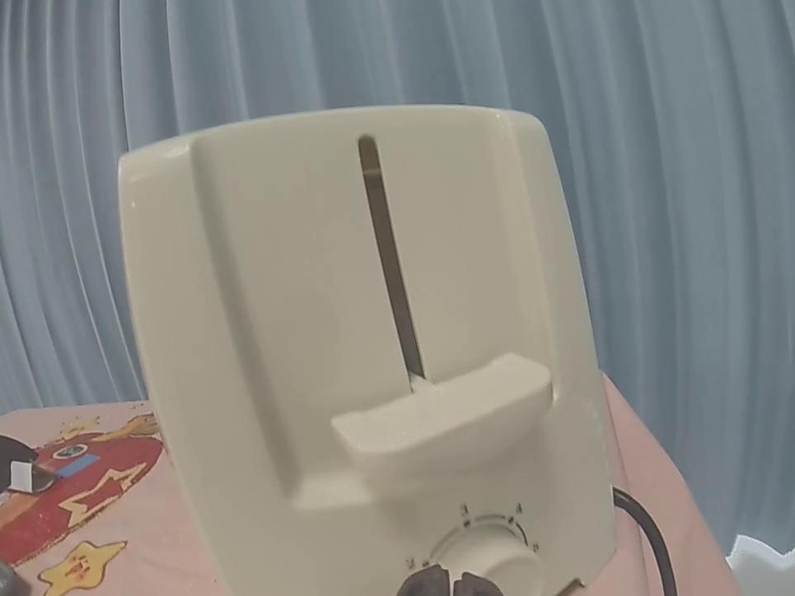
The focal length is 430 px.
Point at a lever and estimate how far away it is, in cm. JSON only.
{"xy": [443, 416], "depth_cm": 8.3}
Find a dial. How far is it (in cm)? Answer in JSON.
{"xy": [483, 548], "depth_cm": 10.1}
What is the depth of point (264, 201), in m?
0.079
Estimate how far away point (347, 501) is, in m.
0.089
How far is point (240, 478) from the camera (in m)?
0.081
